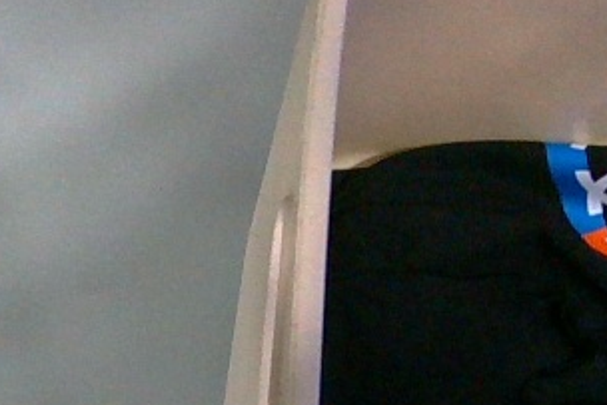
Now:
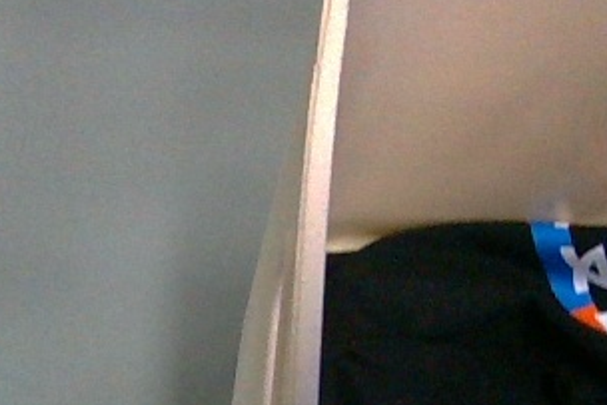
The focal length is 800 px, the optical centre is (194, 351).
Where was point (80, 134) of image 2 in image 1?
out of view
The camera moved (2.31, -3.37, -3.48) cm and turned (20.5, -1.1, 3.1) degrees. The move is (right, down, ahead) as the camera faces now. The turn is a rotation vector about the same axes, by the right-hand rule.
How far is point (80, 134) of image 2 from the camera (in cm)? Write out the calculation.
Match in image 1: out of view, so can't triangulate
Depth by eye ≈ 52.5 cm
